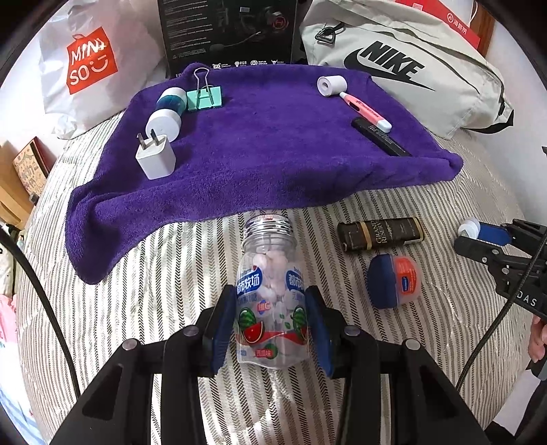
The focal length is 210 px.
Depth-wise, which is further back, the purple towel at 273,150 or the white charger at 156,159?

Looks like the purple towel.

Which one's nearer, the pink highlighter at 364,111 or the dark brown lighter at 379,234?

The dark brown lighter is nearer.

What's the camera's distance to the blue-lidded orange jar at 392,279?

Somewhere near 11.3 cm.

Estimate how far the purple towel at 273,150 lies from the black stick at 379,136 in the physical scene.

~11.7 cm

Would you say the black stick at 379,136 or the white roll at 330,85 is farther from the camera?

The white roll is the farther one.

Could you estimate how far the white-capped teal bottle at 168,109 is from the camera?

15.8 cm from the camera.

